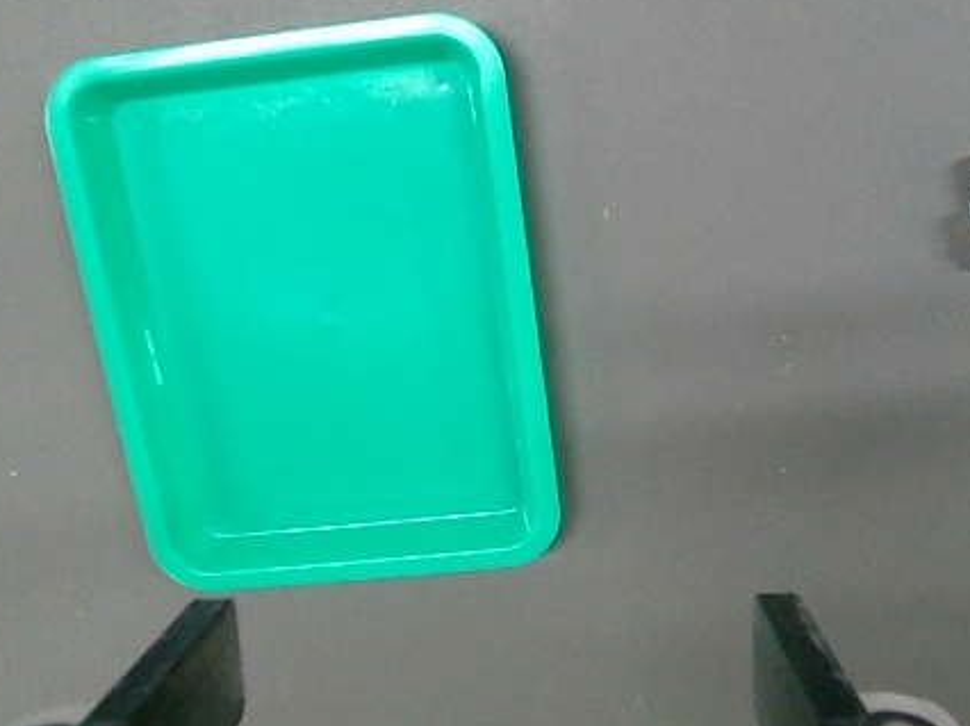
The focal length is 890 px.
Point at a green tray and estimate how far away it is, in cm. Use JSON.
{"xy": [292, 208], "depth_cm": 53.5}
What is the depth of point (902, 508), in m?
0.562
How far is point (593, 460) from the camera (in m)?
0.564
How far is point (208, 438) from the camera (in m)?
0.573
